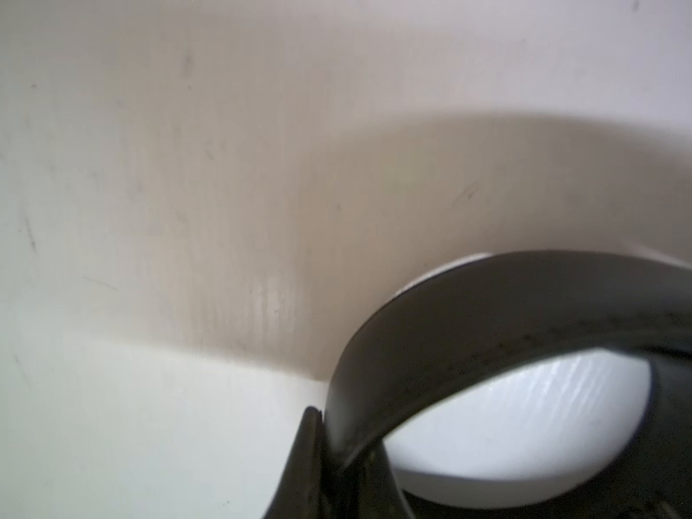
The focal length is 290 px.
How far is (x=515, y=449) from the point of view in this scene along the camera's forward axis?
0.119 metres

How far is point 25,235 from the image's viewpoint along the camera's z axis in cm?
9.1

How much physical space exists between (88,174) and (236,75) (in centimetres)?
5.4

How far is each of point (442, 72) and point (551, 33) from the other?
25 millimetres

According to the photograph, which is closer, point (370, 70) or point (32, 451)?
point (370, 70)

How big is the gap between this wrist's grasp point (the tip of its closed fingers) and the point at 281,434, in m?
0.039

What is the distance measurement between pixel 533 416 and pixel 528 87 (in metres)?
0.108

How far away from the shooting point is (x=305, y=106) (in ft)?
0.247

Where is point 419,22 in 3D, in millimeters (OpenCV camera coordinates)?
(17, -52, 68)

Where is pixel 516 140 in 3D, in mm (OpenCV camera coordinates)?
(44, -29, 76)

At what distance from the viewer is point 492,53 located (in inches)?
2.73

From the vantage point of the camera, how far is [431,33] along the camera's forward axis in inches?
2.70

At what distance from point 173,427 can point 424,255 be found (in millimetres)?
121

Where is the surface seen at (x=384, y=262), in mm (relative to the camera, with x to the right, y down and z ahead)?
(12, 1, 91)

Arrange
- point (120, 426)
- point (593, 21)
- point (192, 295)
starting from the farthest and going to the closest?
point (120, 426), point (192, 295), point (593, 21)

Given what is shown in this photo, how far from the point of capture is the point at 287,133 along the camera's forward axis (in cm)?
7.8

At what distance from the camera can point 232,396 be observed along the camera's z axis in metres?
0.113

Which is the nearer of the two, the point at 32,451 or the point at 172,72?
the point at 172,72

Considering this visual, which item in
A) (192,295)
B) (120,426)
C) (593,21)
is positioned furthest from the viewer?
(120,426)

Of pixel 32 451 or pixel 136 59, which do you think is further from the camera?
pixel 32 451

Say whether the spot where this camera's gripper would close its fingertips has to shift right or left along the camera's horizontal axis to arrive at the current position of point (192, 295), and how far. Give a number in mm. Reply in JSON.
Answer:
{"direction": "left", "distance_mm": 50}

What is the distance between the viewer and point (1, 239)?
91 mm

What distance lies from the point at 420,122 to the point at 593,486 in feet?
0.504

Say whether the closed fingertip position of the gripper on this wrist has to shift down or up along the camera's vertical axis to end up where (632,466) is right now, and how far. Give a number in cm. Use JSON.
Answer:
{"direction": "down", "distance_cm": 2.5}

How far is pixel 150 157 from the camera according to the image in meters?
0.081

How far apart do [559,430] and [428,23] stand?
139mm

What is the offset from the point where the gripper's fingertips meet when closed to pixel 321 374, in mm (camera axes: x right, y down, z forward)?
(-7, -10, 13)
